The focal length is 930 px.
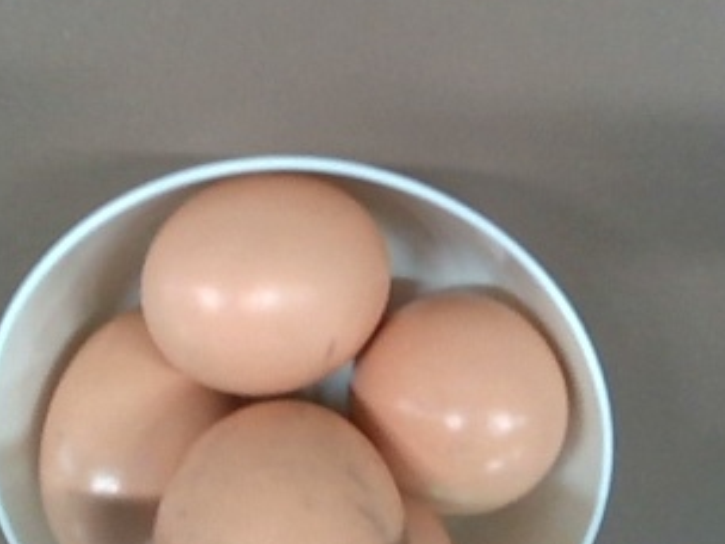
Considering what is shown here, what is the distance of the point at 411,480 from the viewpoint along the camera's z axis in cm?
17.6

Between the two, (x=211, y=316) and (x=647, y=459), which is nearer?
(x=211, y=316)

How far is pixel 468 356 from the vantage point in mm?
171

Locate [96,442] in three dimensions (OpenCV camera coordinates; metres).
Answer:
(-0.050, 0.032, 0.173)

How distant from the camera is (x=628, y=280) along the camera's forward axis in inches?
8.34

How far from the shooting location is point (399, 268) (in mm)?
190

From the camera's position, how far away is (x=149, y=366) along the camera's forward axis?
176 millimetres

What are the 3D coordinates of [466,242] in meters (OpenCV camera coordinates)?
(0.020, -0.006, 0.178)

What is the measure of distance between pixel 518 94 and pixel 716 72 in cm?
4.2

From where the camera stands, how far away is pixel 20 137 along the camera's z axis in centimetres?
20.0

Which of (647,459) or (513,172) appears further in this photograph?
(647,459)

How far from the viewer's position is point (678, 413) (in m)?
0.22

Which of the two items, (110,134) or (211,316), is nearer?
(211,316)

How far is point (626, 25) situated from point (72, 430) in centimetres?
13.8

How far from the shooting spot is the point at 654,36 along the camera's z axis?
19.4 centimetres

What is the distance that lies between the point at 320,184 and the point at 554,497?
0.08 metres

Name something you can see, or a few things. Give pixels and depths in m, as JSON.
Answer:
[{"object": "bowl", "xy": [20, 356], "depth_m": 0.174}]
